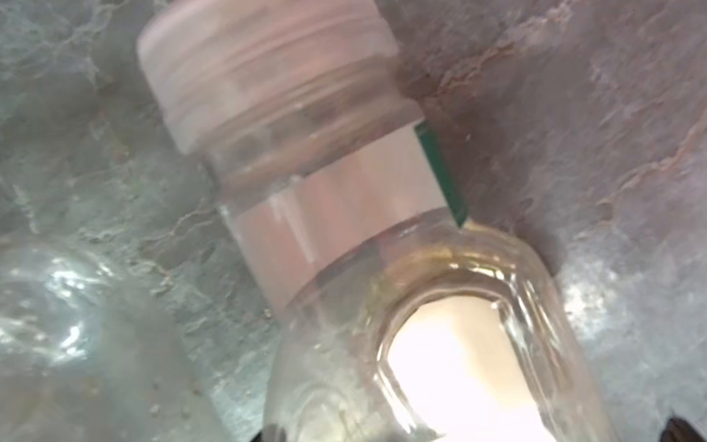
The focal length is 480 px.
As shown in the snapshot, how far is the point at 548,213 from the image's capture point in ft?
0.385

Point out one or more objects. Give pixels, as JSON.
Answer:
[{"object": "white-capped bottle", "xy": [309, 192]}]

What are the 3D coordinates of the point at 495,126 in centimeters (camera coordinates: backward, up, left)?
(-11.5, 2.2, -3.6)

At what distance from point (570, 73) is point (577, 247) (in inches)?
1.68

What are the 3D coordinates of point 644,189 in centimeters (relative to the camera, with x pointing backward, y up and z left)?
(-11.2, 0.7, -7.6)

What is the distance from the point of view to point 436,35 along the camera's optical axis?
0.112m

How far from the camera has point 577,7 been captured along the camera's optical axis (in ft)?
0.345

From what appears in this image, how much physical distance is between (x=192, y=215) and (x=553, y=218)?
0.297ft

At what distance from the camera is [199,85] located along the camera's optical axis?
0.085m

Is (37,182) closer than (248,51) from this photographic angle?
No

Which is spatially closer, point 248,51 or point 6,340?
point 248,51

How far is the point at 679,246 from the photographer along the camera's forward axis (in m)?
0.114

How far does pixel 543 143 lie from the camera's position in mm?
114

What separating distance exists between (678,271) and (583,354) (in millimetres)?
34

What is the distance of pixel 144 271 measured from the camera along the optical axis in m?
0.135

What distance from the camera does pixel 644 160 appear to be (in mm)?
110

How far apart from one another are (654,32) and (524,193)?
0.050 m
